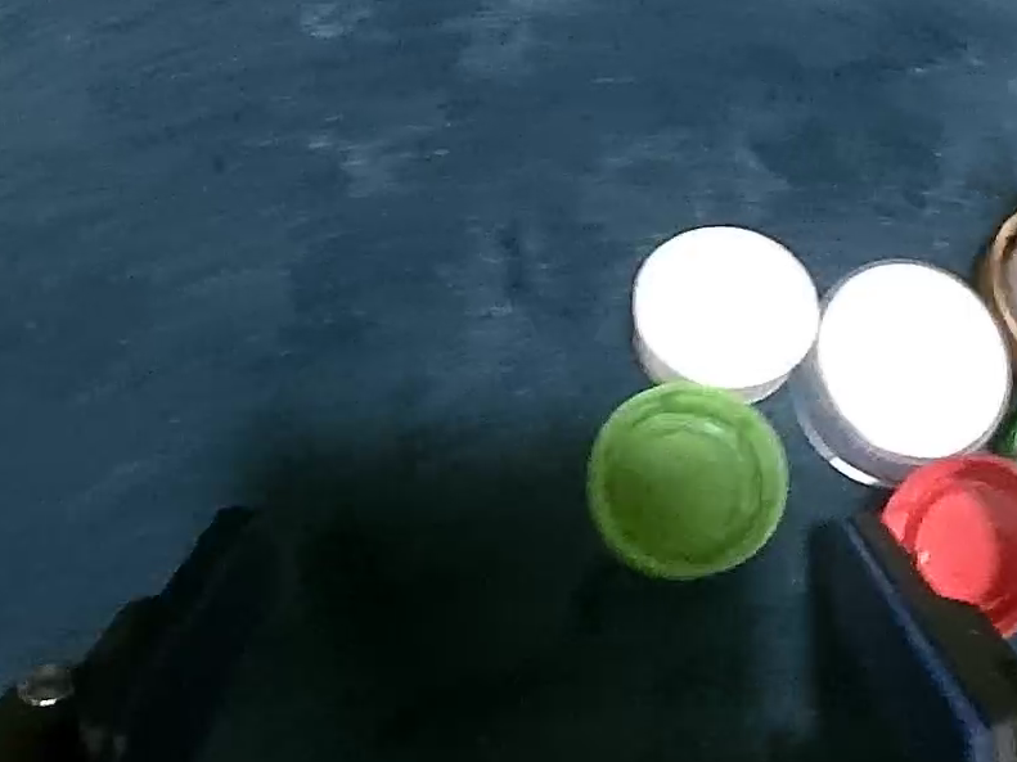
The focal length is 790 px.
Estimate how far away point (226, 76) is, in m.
0.16
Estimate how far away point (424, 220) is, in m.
0.14
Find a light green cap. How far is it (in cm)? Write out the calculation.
Position in the image: (688, 479)
Edges: (588, 465), (785, 501)
Size in pixels = √((785 − 588)² + (501 − 465)²) = 200 px
Real size ≈ 2.9 cm
Depth = focal length × real size / size in pixels = 790 × 2.9 / 200 = 11.5 cm
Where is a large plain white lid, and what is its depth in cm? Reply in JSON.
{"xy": [909, 377], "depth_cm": 11.7}
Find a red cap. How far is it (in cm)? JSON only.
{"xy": [973, 541], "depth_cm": 10.4}
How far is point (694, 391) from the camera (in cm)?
11.5
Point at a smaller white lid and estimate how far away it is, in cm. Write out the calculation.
Position in the image: (727, 312)
Edges: (632, 291), (818, 329)
Size in pixels = √((818 − 632)² + (329 − 291)²) = 190 px
Real size ≈ 3.0 cm
Depth = focal length × real size / size in pixels = 790 × 3.0 / 190 = 12.5 cm
